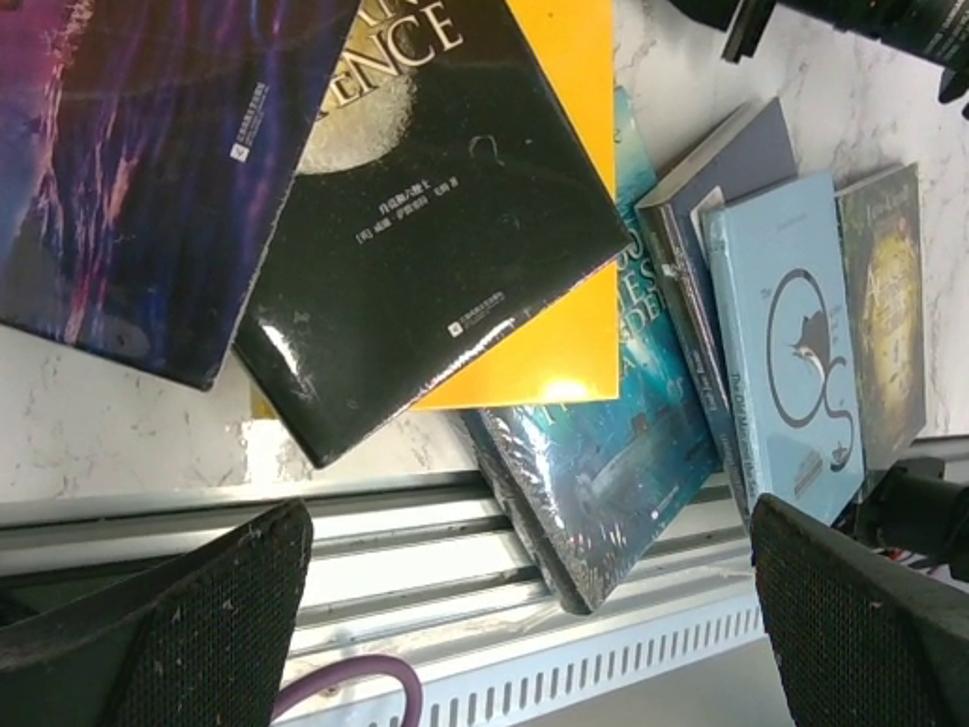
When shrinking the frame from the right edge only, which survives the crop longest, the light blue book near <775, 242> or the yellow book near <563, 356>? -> the yellow book
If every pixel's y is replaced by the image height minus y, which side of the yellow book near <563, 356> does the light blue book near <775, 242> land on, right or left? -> right
